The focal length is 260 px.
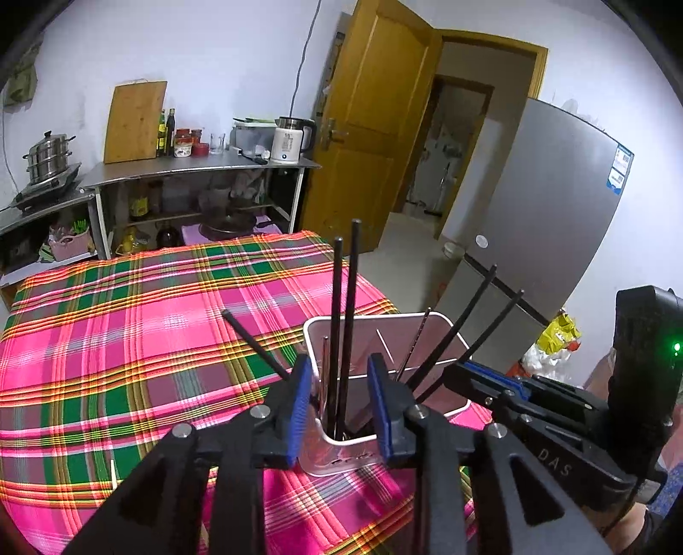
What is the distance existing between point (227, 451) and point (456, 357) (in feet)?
0.741

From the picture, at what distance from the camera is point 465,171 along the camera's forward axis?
2.368m

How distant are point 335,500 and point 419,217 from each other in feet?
12.026

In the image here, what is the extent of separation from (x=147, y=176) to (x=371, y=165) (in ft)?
4.357

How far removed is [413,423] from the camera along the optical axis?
73 mm

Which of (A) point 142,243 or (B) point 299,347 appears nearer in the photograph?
(B) point 299,347

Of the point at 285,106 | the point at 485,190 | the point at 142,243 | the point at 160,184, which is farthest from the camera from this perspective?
the point at 485,190

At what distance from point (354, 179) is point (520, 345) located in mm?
1335

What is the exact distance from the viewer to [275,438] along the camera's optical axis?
70mm

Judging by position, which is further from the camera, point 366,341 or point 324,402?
point 366,341

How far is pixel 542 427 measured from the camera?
0.082 metres

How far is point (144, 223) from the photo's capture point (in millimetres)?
1138

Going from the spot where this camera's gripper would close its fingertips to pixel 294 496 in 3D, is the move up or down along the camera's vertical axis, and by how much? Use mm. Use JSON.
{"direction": "down", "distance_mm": 163}

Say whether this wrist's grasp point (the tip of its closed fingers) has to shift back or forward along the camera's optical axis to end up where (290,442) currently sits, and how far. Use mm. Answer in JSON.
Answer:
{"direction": "back", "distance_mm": 60}

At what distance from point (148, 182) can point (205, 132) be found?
16.45 inches

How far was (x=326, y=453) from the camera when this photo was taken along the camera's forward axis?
0.594 ft

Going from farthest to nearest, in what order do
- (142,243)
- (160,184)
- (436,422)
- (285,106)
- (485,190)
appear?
(485,190)
(285,106)
(142,243)
(160,184)
(436,422)

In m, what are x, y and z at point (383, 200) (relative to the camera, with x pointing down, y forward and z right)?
(-0.707, 1.883, 0.349)

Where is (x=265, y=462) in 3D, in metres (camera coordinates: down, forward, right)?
(0.050, 0.065, -0.021)

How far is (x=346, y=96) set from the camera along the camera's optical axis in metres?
1.143

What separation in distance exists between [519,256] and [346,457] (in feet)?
3.189

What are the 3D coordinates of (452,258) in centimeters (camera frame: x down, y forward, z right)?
(-36.7, 255.6, 120.7)

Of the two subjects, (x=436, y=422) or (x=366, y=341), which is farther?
(x=366, y=341)

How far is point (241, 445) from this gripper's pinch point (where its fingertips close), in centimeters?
7.4

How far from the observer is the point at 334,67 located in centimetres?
106.4

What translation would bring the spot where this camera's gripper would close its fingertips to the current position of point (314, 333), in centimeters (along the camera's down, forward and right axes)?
(-0.3, 8.2, -1.8)

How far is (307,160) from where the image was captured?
1.254 metres
